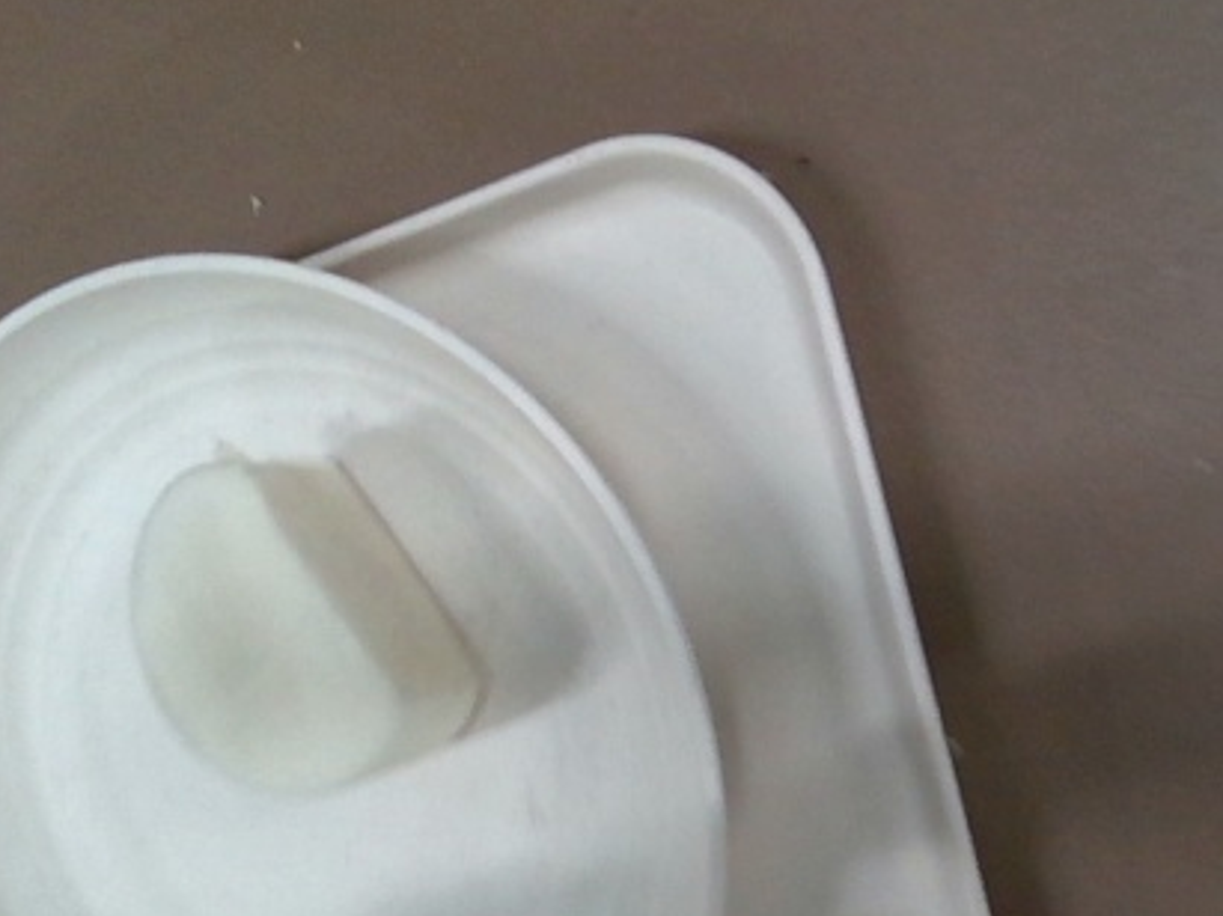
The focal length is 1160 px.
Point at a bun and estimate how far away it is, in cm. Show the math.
Pixel: (290, 631)
Edge pixels: (179, 477), (381, 770)
Size in pixels = √((381 - 179)² + (770 - 477)²) = 356 px
Real size ≈ 7.1 cm
Distance from the camera = focal length × real size / size in pixels = 1160 × 7.1 / 356 = 23.1 cm
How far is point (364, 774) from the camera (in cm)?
23.6
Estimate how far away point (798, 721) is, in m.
0.22
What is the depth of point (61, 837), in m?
0.27
